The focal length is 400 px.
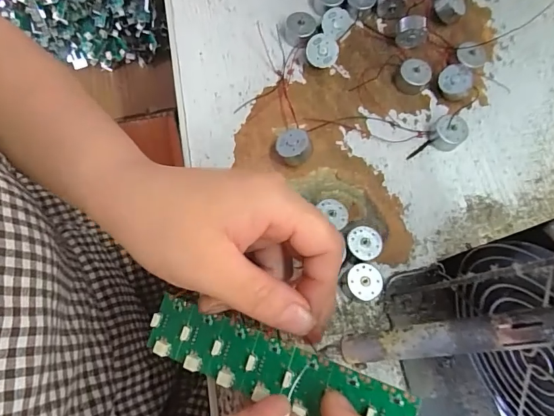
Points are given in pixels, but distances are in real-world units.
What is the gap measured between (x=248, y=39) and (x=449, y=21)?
0.548ft

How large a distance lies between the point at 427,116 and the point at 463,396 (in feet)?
0.635

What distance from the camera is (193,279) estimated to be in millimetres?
179

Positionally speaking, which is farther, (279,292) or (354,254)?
(354,254)

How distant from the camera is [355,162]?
29.7 cm

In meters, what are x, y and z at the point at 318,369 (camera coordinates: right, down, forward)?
(0.019, 0.076, 0.192)

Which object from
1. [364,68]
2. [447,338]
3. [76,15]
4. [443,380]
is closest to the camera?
[447,338]

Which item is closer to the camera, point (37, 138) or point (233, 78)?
point (37, 138)

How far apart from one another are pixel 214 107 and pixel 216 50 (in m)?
0.051

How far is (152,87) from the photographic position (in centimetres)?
53.4

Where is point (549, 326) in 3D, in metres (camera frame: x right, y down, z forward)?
(0.086, 0.037, 0.131)

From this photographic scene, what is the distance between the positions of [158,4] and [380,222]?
398 mm

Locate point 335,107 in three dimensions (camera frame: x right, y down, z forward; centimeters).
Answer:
(4.4, -7.7, 30.9)

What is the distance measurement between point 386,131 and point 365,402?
0.635 ft

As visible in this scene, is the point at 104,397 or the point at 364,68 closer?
the point at 104,397

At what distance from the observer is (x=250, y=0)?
1.089 ft

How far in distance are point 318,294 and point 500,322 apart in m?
0.077

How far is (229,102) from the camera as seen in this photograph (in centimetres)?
30.2

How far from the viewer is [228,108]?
30.0 centimetres

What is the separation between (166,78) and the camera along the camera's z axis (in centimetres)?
53.9

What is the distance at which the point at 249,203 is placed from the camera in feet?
0.576

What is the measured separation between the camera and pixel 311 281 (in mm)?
193

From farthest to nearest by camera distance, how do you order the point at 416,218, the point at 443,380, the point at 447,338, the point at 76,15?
the point at 76,15 → the point at 416,218 → the point at 443,380 → the point at 447,338
